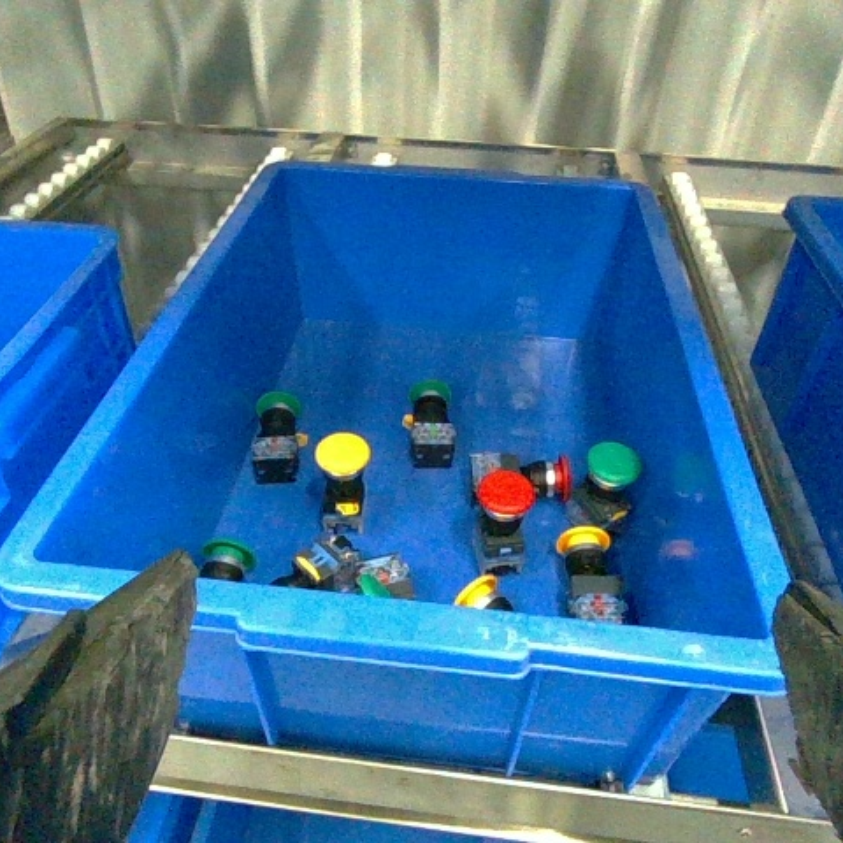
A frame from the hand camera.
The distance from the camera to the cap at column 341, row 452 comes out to 52.7 centimetres.
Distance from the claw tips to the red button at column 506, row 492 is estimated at 39.9 centimetres.
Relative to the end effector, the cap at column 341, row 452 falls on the left.
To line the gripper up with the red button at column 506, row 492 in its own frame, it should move 5.5 centimetres right and 21.6 centimetres down.
